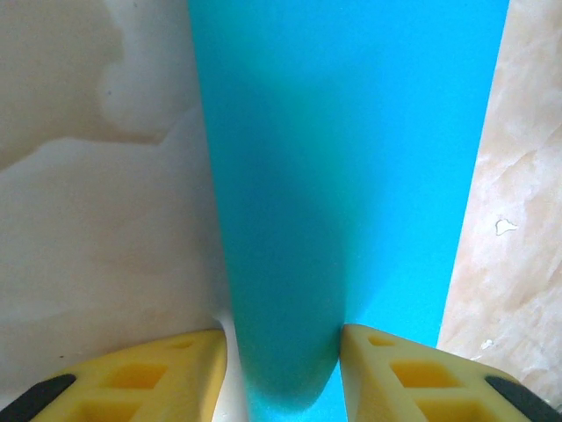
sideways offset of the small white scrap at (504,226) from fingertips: 91 mm to the right
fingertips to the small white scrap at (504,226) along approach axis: 53 mm
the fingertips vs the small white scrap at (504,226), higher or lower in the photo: lower
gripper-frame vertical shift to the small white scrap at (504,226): 7 mm up
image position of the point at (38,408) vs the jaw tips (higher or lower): lower
